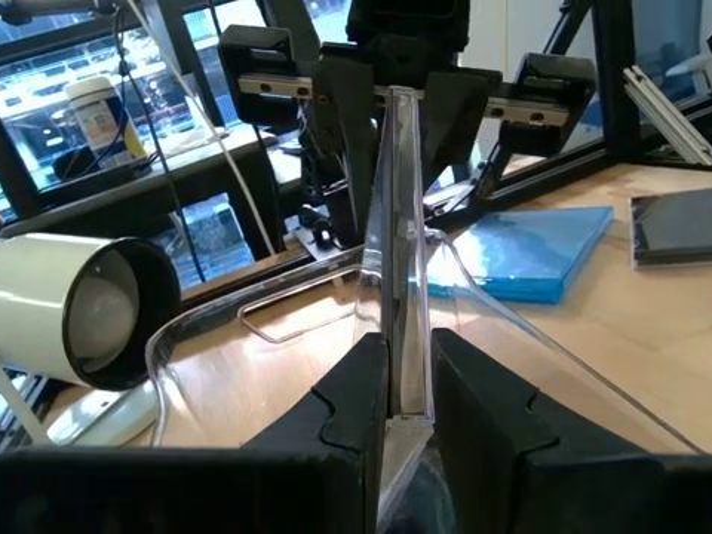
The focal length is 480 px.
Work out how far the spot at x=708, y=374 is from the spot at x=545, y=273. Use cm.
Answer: 14.1 centimeters
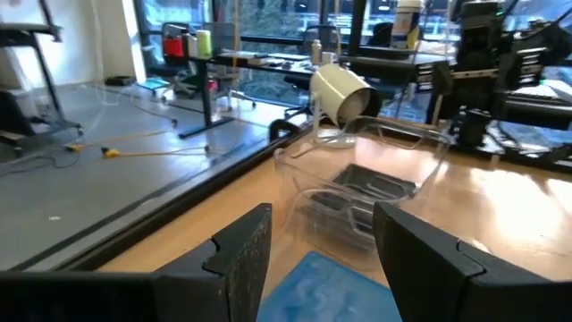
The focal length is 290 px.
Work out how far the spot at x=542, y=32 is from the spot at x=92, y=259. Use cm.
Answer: 73.4 centimeters
